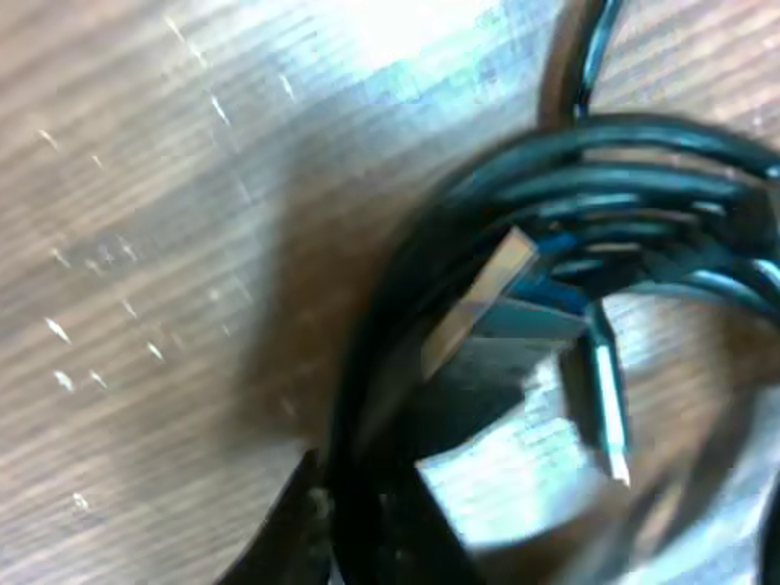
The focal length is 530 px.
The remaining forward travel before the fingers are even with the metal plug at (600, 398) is 0.011 m.
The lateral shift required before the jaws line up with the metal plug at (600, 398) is 0.045 m to the right.
